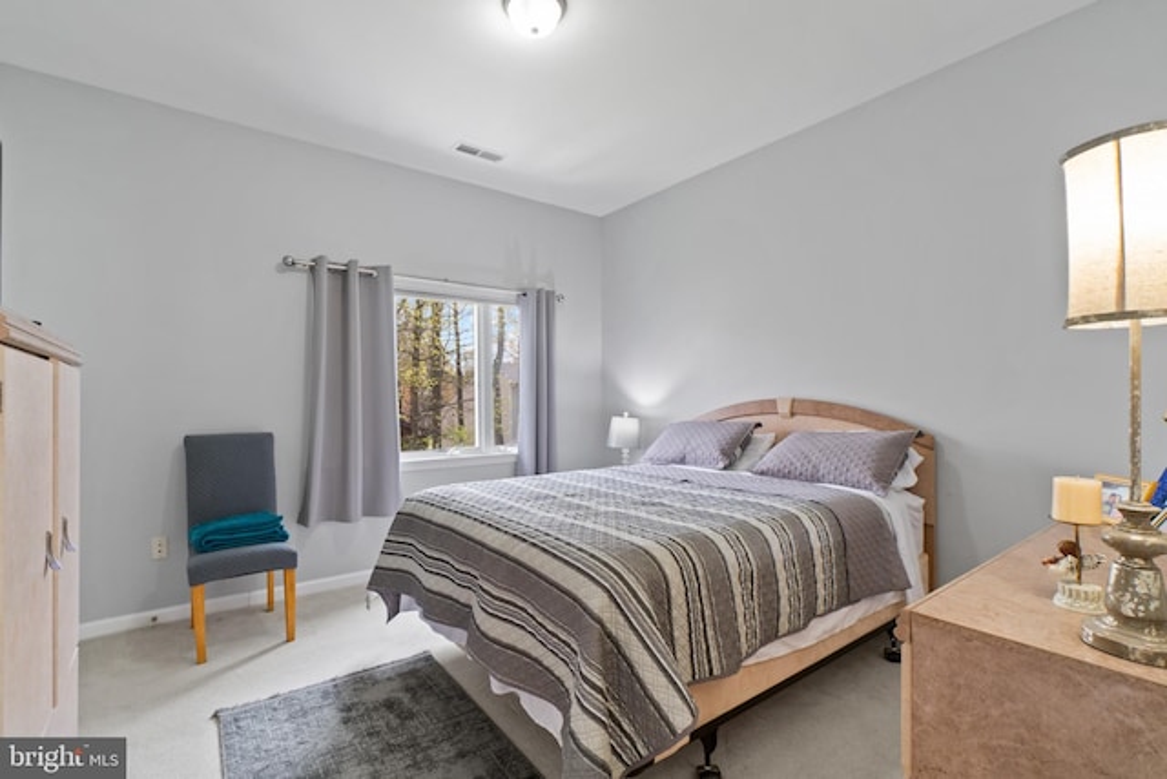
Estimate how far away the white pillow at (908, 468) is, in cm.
262.9
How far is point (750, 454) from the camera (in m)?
3.283
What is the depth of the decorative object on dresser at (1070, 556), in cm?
121.5
